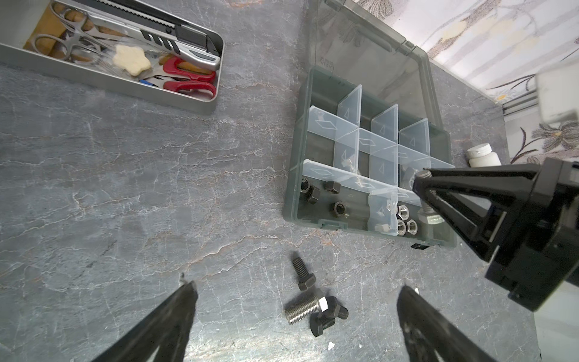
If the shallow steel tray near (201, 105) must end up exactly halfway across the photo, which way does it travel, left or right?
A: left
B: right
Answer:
B
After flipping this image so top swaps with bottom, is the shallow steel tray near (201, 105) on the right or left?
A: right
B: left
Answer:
B
